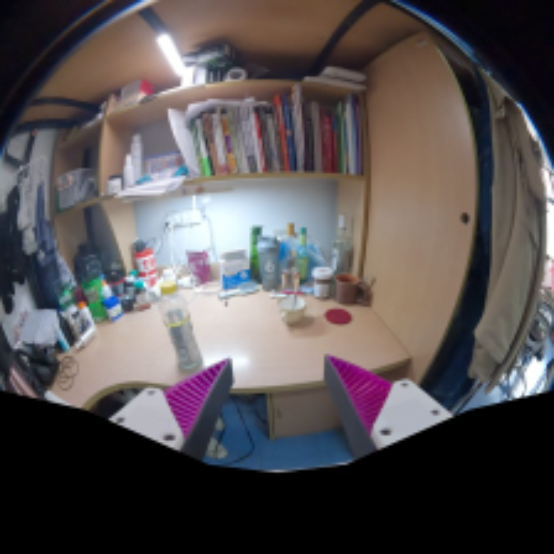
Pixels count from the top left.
Less than 0.3 m from the camera: is that where point (x=357, y=144) is? Return a boolean. Answer: false
How far does point (x=161, y=253) lie from the point of view of this shot? Use metres. Tell me briefly. Answer: 1.009 m or so.
need distance point (x=265, y=144) to the desk at (x=273, y=347)
Use metres. Tell me briefly. Answer: Just about 0.668 m.
Point (x=357, y=144) from point (x=275, y=377), distance? Use metres. Tell me briefly. Answer: Just about 0.785 m.
Along the viewing direction, how far away is the desk at (x=273, y=347)? Use metres. Answer in a sentence. Answer: It's roughly 0.604 m from the lens.
Say the depth of point (x=275, y=377). Use metres. Tell me briefly. Answer: 0.498 m or so.
